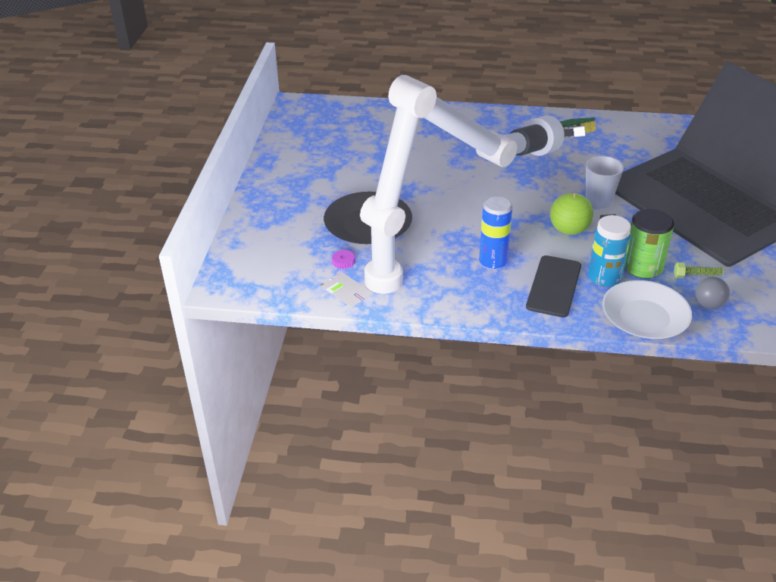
viewer distance to the plate located at [647, 309] - 1.62 metres
Euclidean distance the can located at [649, 243] to the plate located at [647, 309] - 0.12 metres
direct distance the jar located at [609, 251]–the bolt located at [696, 270] - 0.19 metres
real distance the spot at pixel [589, 86] to the spot at pixel [228, 178] - 2.12 metres
depth at the bolt located at [696, 270] - 1.68 metres
